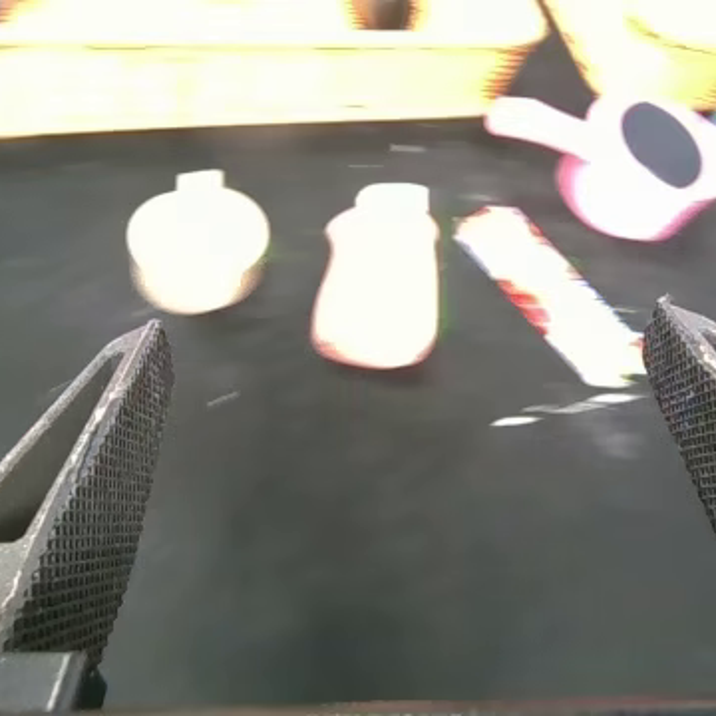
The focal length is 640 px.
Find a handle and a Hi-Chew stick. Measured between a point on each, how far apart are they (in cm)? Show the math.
Handle: pixel (520, 118), depth ≈ 38.1 cm
Hi-Chew stick: pixel (555, 299), depth ≈ 39.9 cm
Offset across the image ≈ 10.9 cm
Depth offset = 39.9 - 38.1 = 1.8 cm
Straight-line distance = √(offset across the image² + depth offset²) = √(10.9² + 1.8²) = 11.0 cm
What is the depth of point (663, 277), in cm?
43.7
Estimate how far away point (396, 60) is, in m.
0.399
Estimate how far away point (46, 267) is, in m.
0.330
